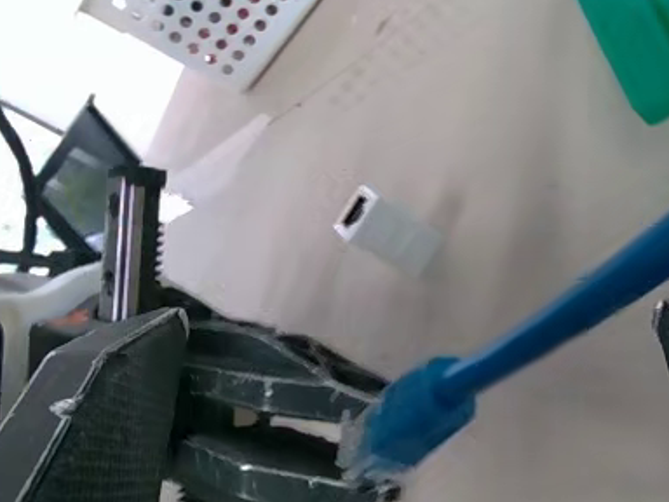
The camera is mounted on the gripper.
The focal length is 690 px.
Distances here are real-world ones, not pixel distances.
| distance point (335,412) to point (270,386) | 0.018 m |
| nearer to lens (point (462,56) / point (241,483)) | Point (241,483) |
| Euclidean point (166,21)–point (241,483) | 0.449 m |
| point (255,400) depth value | 0.142 m |
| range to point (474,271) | 0.232 m |
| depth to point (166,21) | 0.516 m |
